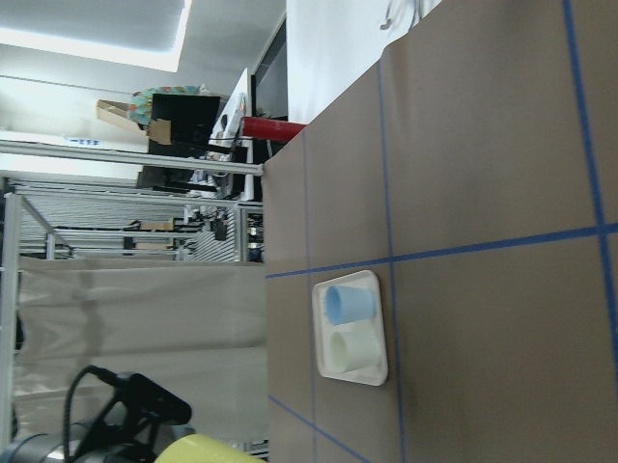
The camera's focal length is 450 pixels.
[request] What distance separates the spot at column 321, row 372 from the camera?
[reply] It's about 108.8 centimeters away.
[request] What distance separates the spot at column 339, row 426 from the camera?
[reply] It's about 100.3 centimeters away.
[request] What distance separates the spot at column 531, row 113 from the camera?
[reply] It's about 54.8 centimeters away.
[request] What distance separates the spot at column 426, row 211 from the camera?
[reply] It's about 73.4 centimeters away.
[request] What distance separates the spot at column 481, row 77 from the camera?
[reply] It's about 62.7 centimeters away.
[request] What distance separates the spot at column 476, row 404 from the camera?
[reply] It's about 61.9 centimeters away.
